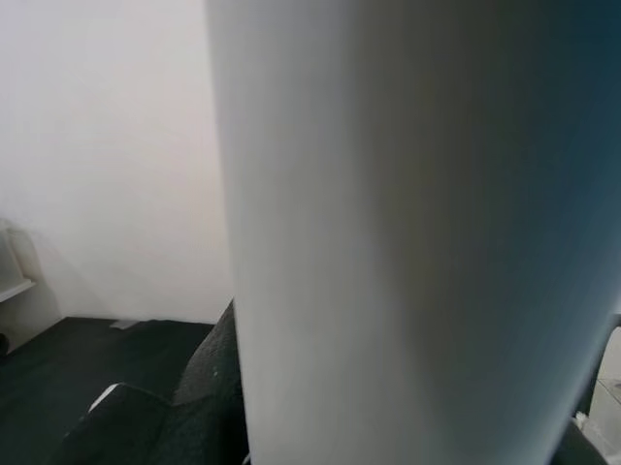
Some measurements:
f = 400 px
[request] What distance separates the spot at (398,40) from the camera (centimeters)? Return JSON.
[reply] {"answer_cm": 7.1}
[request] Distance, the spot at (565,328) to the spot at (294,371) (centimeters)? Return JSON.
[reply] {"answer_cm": 5.0}
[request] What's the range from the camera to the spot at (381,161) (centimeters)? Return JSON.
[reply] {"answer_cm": 7.0}
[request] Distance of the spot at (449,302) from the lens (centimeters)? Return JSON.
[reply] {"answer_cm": 6.4}
